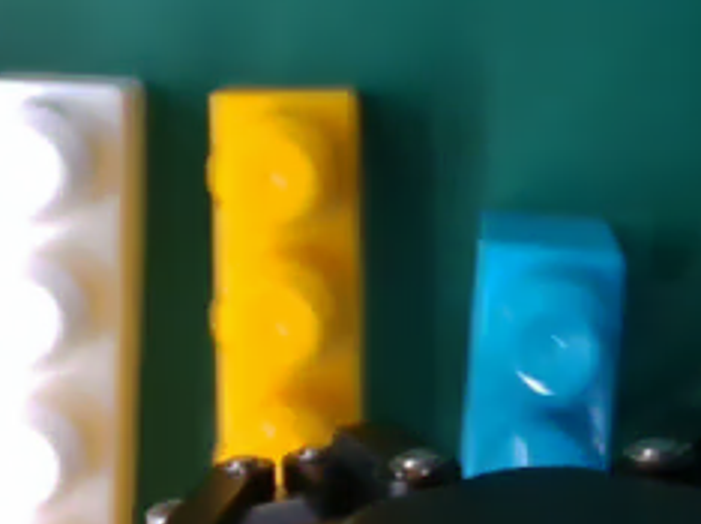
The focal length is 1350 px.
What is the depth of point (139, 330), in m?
0.33
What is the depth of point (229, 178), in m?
0.29
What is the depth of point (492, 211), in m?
0.33
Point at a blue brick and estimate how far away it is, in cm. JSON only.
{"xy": [549, 279], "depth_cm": 28.1}
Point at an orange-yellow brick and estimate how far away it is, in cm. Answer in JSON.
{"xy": [283, 175], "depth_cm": 29.1}
